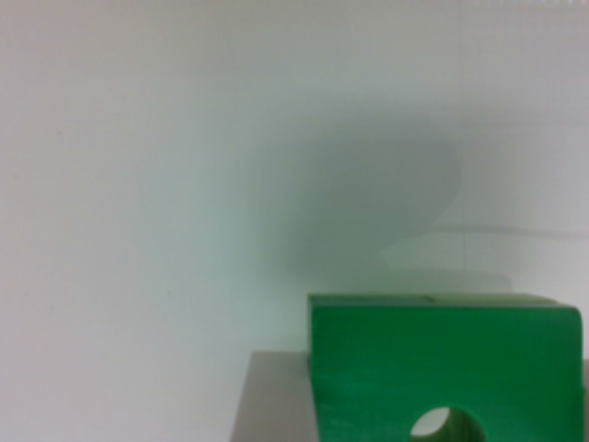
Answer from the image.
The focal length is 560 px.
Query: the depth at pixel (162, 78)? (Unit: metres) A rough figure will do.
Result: 0.18 metres
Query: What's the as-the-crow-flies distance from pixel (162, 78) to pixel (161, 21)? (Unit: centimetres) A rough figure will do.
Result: 2 centimetres
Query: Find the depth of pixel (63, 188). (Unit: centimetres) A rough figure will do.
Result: 18 centimetres
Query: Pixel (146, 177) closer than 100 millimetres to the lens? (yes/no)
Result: no
